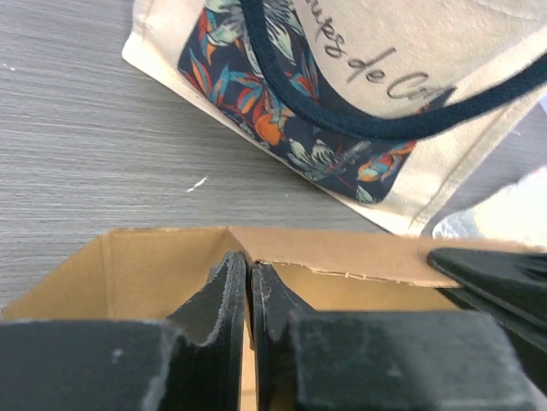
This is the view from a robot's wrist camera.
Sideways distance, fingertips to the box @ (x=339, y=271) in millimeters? 39 mm right
